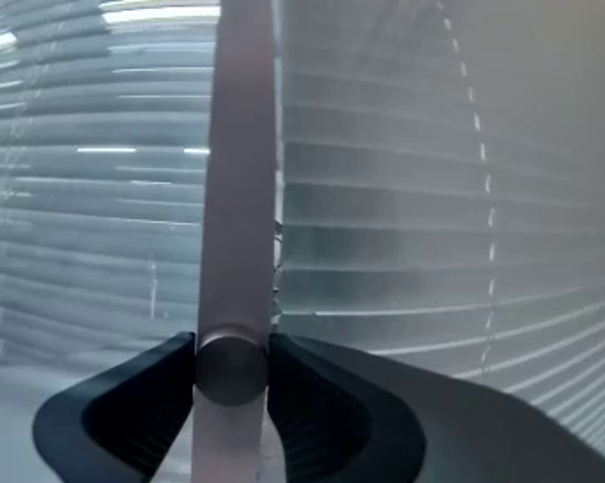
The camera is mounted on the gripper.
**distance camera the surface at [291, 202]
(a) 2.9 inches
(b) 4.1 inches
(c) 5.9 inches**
c

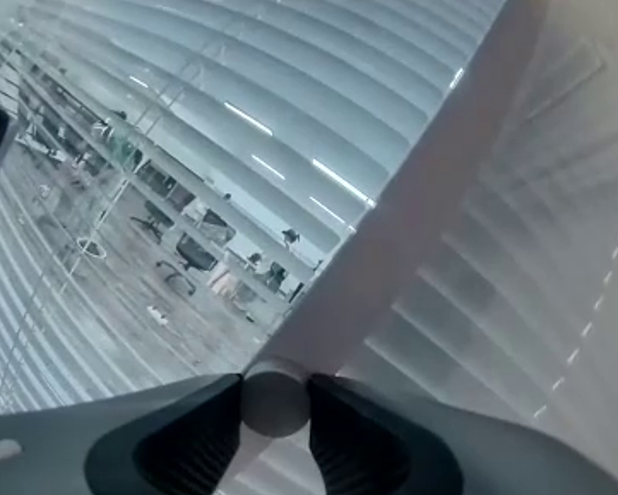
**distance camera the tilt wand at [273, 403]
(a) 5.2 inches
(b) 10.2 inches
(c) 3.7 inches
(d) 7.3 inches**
c

